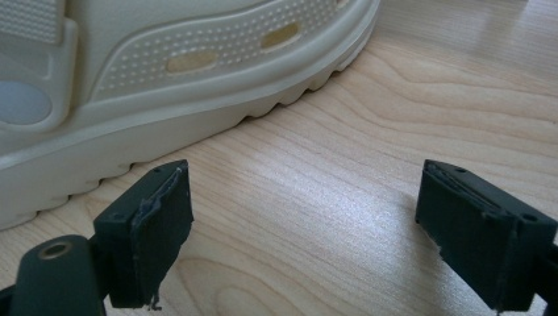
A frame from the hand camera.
Query: how far between the surface at x=295, y=249 and the surface at x=24, y=202
A) 16.9 centimetres B) 11.5 centimetres C) 24.7 centimetres D) 7.9 centimetres
Result: B)
Query: the surface at x=295, y=249 or the surface at x=159, y=250 nearer to camera
A) the surface at x=295, y=249 B) the surface at x=159, y=250
Result: B)
Query: Depth to the surface at x=24, y=202, please.
A) 6.3 centimetres B) 3.3 centimetres C) 12.0 centimetres
Result: C)
Query: Give me the range from the camera to the surface at x=162, y=95.
A) 11.0 centimetres B) 6.0 centimetres
Result: A)
Query: Which of these two is further from the camera: the surface at x=142, y=224, the surface at x=529, y=184?
A) the surface at x=529, y=184 B) the surface at x=142, y=224
Result: A)
